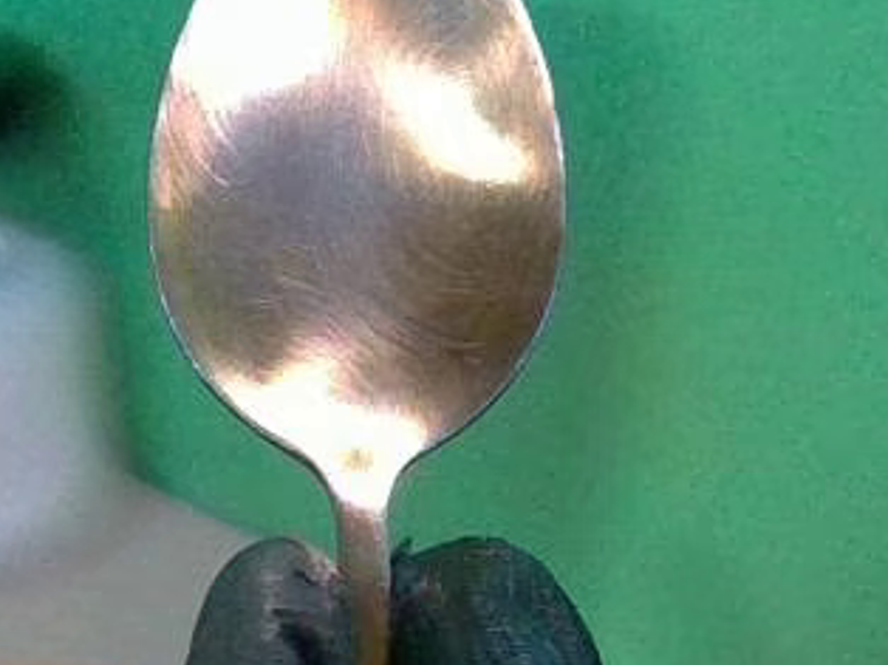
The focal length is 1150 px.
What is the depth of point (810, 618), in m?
0.24
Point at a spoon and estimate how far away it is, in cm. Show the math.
Location: (354, 151)
Edges: (159, 278), (552, 278)
Size in pixels = 552 − 159 = 393 px
True size ≈ 3.9 cm
Distance = focal length × true size / size in pixels = 1150 × 3.9 / 393 = 11.4 cm
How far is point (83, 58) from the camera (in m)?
0.33
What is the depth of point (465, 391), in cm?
11.1
